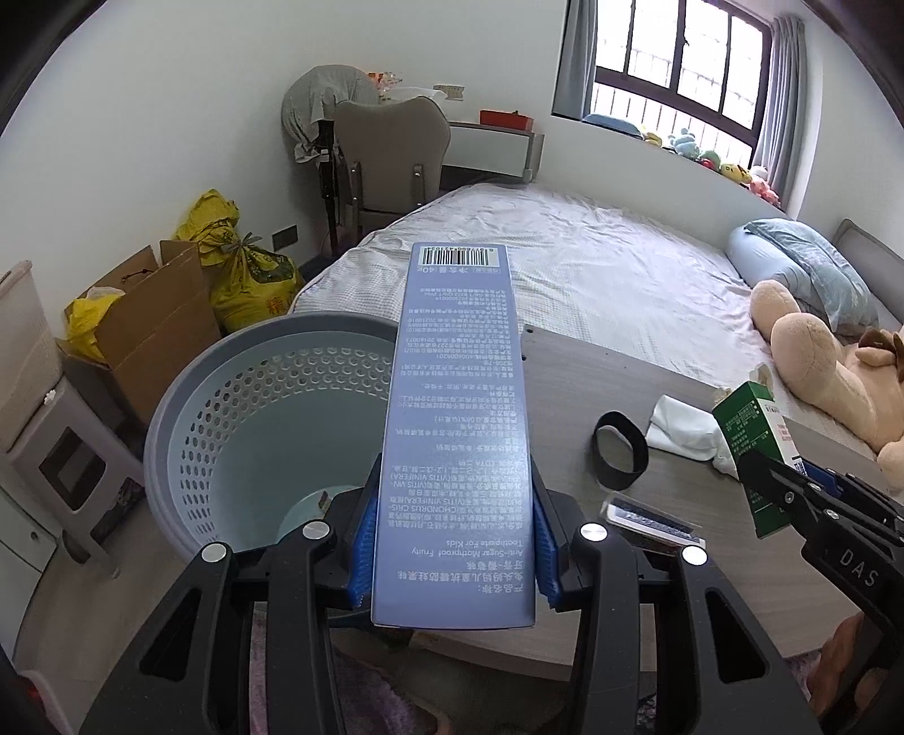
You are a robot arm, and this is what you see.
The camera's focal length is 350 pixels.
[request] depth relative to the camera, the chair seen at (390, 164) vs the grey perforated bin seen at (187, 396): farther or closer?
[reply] farther
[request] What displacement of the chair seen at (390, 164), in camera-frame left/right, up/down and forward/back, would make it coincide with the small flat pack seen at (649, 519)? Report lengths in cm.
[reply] right 36.3 cm, down 90.0 cm and back 87.7 cm
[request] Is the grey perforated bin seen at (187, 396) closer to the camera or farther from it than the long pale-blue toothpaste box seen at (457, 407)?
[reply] farther
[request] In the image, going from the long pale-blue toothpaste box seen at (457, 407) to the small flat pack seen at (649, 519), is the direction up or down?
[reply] down
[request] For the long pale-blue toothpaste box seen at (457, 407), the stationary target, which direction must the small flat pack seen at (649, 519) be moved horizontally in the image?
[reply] left
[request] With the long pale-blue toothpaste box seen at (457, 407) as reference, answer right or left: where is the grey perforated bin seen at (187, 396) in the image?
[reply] left
